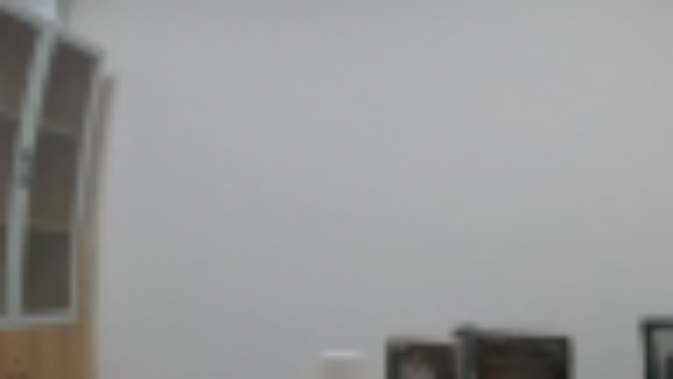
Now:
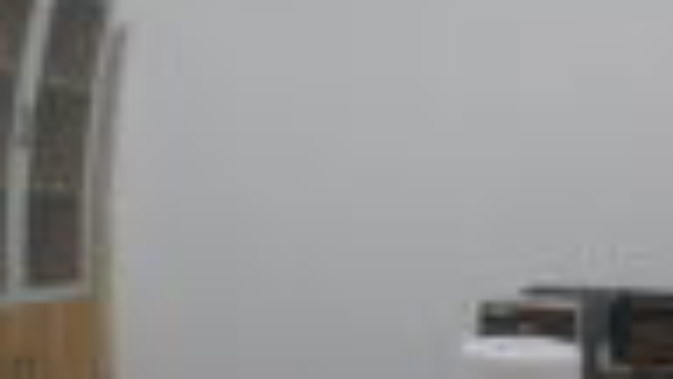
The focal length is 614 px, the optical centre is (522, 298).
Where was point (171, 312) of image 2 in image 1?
[150, 340]
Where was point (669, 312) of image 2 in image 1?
[515, 348]
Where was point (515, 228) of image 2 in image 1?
[450, 274]
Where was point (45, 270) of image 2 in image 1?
[38, 298]
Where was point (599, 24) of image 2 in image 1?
[529, 94]
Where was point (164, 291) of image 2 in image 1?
[144, 321]
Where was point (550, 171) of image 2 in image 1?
[482, 226]
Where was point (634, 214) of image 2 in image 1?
[555, 263]
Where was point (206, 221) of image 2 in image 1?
[183, 260]
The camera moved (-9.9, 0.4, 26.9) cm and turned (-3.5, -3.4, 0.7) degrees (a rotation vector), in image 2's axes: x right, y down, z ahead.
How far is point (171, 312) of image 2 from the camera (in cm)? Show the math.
In image 1: (150, 340)
Lens distortion: too large to triangulate
Depth by eye ≈ 189.3 cm
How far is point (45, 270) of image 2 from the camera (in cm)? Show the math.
In image 1: (38, 298)
Lens distortion: too large to triangulate
Depth by eye ≈ 157.3 cm
